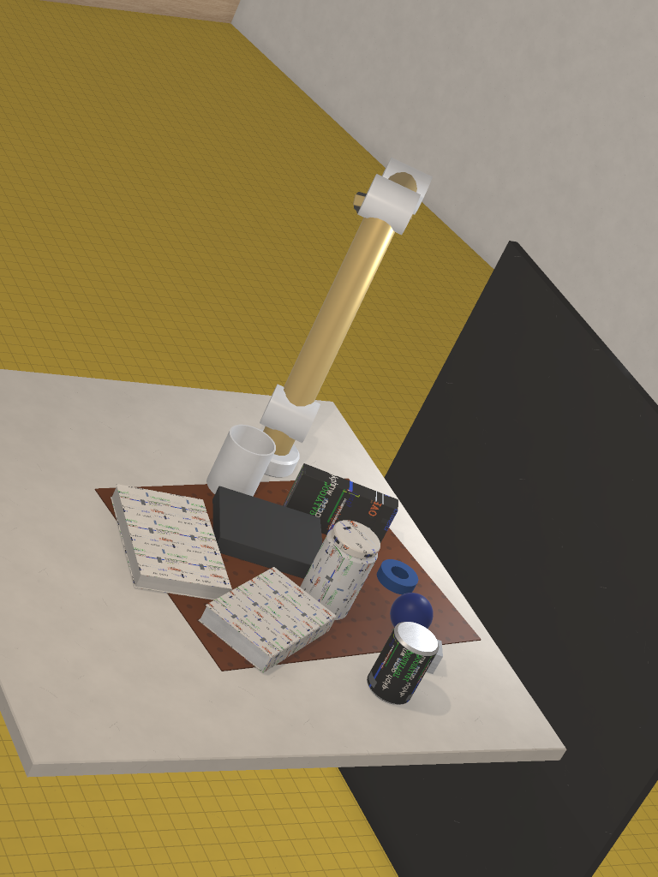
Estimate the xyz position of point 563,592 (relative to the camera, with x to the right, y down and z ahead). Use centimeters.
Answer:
(41.0, 26.9, 335.0)

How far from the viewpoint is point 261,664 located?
283.2 cm

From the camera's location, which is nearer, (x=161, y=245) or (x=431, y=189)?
(x=161, y=245)

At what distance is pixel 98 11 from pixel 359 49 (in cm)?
92.7

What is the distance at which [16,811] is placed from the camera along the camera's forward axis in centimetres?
341.0

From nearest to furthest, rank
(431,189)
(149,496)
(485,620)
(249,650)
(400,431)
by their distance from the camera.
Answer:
(249,650)
(149,496)
(485,620)
(400,431)
(431,189)

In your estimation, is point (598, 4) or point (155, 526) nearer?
point (155, 526)

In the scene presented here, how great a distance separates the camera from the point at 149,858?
345.0 cm

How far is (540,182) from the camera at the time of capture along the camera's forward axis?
20.131 feet

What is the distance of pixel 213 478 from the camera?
10.399ft

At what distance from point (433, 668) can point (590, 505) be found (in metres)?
0.487

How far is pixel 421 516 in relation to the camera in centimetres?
370.6

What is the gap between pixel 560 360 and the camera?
3399 millimetres

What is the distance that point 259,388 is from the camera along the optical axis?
5.012 metres

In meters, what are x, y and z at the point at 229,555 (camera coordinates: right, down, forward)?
(-0.159, 0.186, 3.042)

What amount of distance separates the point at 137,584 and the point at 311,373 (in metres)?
0.549

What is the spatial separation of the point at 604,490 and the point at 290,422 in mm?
550

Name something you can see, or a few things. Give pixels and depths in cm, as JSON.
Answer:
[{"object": "book", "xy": [170, 543], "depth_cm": 295.7}]
